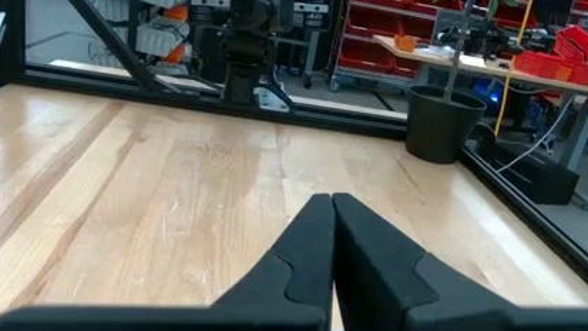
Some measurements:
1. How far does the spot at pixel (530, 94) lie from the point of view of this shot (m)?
About 3.438m from the camera.
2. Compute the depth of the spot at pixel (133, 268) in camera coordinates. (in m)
The spot at pixel (133, 268) sits about 0.363m away.
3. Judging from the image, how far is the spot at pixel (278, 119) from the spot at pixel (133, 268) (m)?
Looks like 0.426m.
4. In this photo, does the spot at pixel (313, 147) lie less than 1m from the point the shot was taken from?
Yes
